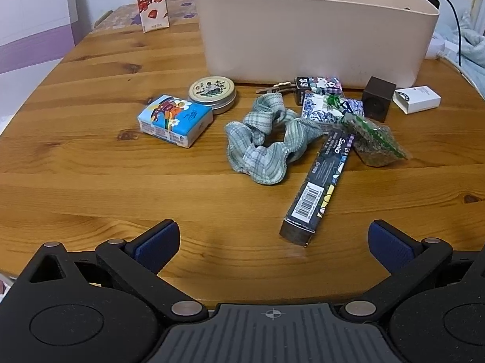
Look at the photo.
Query: What's the long dark box @ (306, 211)'s width?
Result: About 2.3 centimetres across.
Query: Depth to the beige bin, please.
Result: It's roughly 28.7 centimetres from the lens.
Query: How far does the round tin @ (216, 92) sit from the long dark box @ (306, 211)?
Result: The distance is about 17.6 centimetres.
